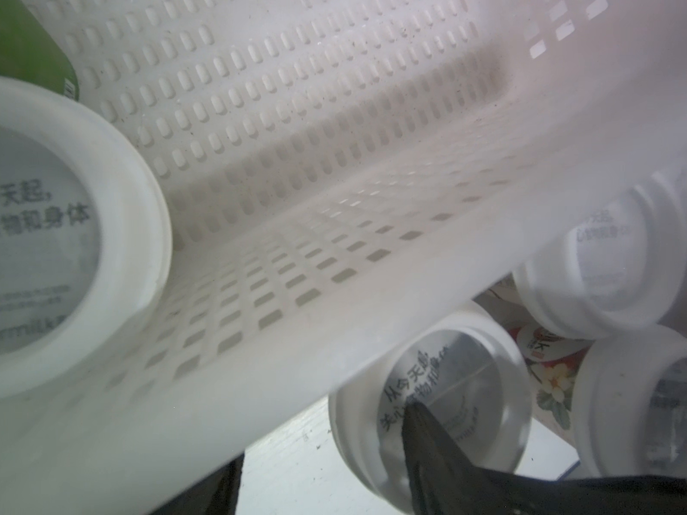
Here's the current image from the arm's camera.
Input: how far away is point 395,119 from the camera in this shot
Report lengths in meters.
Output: The depth of point 395,119 is 0.171 meters.
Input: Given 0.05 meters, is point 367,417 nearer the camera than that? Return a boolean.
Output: False
